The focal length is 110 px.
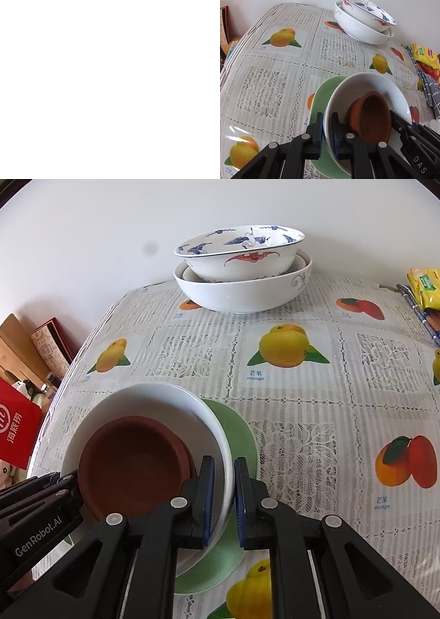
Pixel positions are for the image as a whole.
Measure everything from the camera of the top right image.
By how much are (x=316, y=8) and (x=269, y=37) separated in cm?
22.5

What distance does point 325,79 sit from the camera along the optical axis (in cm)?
18.6

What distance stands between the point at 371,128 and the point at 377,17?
22.7 cm

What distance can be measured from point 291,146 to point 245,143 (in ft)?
0.364

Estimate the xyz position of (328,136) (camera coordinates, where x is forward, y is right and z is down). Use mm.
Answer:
(82, -1, 39)

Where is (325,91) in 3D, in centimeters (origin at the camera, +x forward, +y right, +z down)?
(13.7, -0.6, 0.2)

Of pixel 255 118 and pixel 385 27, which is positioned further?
pixel 385 27

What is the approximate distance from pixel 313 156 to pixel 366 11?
26.5 centimetres

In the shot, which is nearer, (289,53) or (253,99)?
(253,99)

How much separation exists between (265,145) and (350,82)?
14.3 cm

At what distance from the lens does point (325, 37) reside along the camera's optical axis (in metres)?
0.236

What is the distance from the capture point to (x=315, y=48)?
0.691ft

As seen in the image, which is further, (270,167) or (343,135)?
(343,135)

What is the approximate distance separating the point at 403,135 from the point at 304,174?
0.466 ft

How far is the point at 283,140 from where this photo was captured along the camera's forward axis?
0.413ft

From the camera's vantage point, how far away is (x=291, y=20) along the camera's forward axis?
0.233 m

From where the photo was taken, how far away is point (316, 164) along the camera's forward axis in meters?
0.094

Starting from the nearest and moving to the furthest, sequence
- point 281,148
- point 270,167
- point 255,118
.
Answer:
point 270,167 < point 281,148 < point 255,118

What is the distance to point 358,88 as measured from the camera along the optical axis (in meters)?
0.128

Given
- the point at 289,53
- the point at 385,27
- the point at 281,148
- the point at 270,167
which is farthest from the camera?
the point at 385,27

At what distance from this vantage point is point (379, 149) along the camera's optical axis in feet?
0.201

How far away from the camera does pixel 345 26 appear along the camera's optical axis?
0.745 ft

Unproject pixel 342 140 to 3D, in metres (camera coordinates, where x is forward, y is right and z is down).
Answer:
(0.074, 0.010, 0.038)
